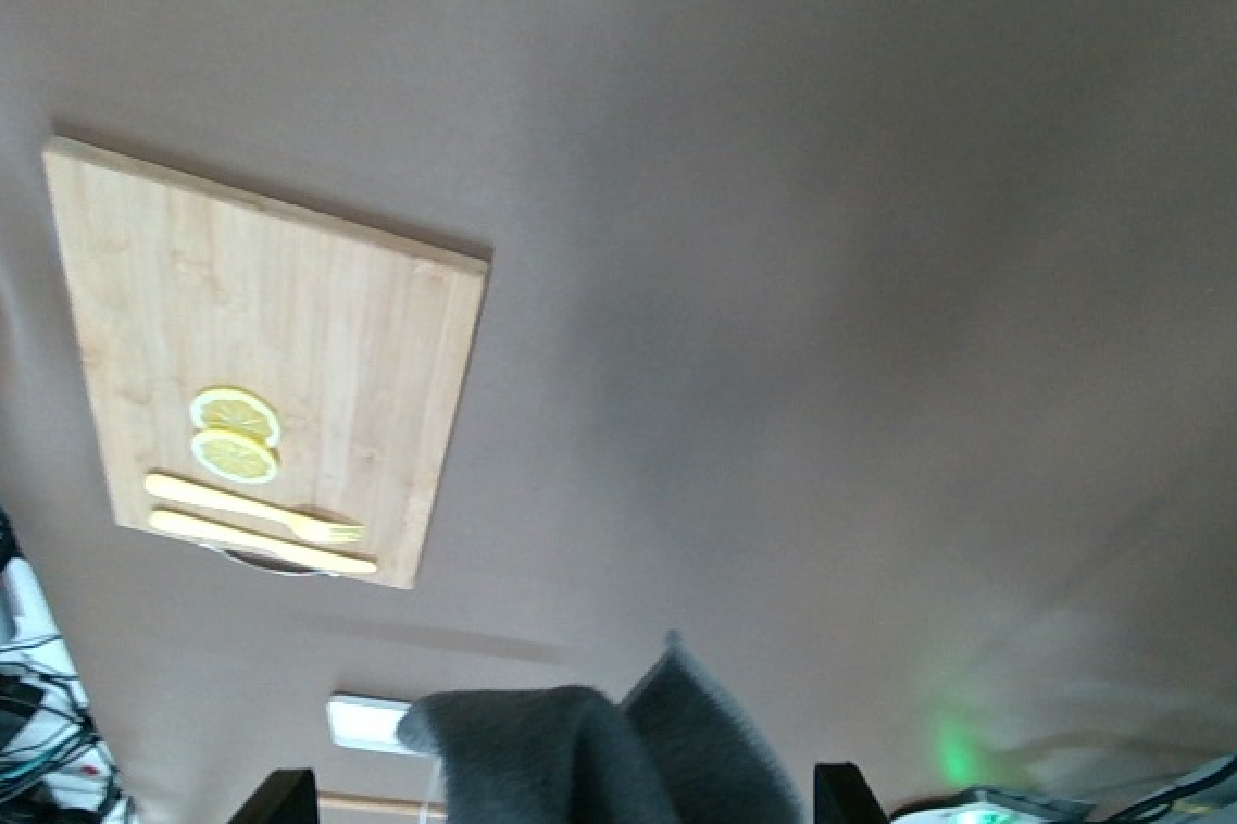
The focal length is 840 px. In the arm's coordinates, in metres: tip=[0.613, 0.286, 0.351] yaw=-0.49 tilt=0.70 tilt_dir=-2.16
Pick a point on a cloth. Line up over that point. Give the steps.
Cloth: at (579, 796)
Going straight down, the gripper lands at: (654, 60)
Gap right in the image: about 0.000 m
Gap up in the image: about -0.036 m
Image right, in the arm's axes = (cos(yaw), sin(yaw)) = (cos(-0.49), sin(-0.49)) = (0.882, -0.471)
Image up, in the arm's axes = (-sin(yaw), cos(yaw)) = (0.471, 0.882)
Move = gap right * image right + gap up * image up = 0.000 * (0.882, -0.471) + (-0.036) * (0.471, 0.882) = (-0.017, -0.032) m
New position = tip + move = (0.613, 0.286) + (-0.017, -0.032) = (0.596, 0.254) m
Distance to move = sqrt((-0.017)^2 + (-0.032)^2) = 0.036 m
Lined up already (within 0.02 m)? 0.036 >= 0.02, so no
